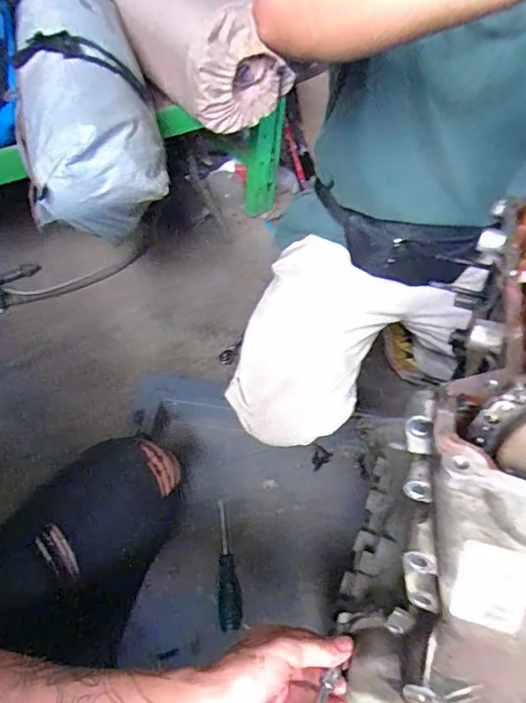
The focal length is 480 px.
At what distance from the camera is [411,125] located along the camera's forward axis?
2.199 feet

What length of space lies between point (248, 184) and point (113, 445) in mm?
991

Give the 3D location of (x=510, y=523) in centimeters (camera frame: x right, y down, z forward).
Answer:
(11.2, 7.9, 22.6)

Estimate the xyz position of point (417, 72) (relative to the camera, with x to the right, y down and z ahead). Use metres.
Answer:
(0.185, -0.335, 0.609)

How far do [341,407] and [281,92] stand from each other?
0.72 meters

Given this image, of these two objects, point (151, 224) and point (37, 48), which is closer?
point (37, 48)

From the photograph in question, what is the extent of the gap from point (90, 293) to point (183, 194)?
391 millimetres

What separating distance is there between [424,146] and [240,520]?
602 mm

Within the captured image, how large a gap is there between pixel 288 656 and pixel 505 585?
190mm

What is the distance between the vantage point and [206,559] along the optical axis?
0.69 meters

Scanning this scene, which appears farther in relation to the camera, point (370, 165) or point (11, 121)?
point (11, 121)

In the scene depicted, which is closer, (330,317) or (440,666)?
(440,666)

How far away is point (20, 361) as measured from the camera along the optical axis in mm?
1051

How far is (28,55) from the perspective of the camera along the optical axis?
776 mm

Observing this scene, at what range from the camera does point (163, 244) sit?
1.26 meters

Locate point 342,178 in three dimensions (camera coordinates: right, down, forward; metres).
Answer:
(0.121, -0.267, 0.768)

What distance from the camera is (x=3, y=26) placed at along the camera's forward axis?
2.943 feet

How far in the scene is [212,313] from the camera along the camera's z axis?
3.766 feet

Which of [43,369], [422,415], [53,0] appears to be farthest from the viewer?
[43,369]

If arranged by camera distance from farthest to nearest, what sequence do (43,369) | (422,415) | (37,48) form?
(43,369), (37,48), (422,415)

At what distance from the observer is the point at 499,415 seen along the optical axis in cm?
22.8

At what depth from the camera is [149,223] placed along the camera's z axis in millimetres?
1250

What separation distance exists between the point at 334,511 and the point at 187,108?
2.683 feet
